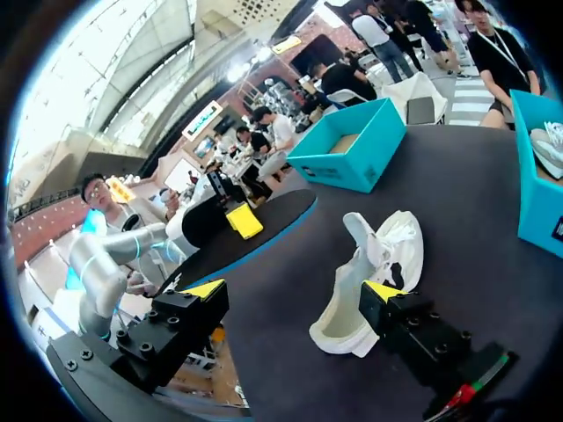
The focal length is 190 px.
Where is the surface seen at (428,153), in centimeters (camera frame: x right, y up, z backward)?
(37.5, 17.6, -39.6)

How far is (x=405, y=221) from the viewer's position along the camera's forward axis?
294 millimetres

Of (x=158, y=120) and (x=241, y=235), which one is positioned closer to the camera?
(x=241, y=235)

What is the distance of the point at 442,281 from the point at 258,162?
8.950 feet

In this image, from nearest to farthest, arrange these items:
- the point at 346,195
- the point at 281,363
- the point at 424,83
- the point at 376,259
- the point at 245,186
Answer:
the point at 376,259 → the point at 281,363 → the point at 346,195 → the point at 424,83 → the point at 245,186

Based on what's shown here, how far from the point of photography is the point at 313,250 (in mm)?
510

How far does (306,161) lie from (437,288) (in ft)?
1.716

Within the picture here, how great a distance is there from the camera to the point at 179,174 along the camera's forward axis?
5.593m

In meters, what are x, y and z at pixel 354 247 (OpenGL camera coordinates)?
(0.143, -0.073, -0.417)

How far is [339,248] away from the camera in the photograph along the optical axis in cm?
44.8

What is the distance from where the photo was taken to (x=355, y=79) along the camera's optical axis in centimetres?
151.3

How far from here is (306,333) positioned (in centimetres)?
35.0

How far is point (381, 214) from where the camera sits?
16.34 inches

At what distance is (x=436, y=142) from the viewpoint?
1.275 feet

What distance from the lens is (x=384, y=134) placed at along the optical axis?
18.12 inches

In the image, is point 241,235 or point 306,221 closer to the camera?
point 241,235

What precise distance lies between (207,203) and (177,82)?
6456 mm

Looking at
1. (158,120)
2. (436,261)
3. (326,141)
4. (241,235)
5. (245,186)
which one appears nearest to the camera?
(241,235)

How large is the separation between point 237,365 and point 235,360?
23 millimetres

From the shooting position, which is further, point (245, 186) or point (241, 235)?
point (245, 186)

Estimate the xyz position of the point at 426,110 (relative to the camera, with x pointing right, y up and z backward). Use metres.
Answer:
(1.063, 0.856, -1.026)

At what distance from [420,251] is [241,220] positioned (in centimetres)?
29.6

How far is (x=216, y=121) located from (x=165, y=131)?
6.622ft
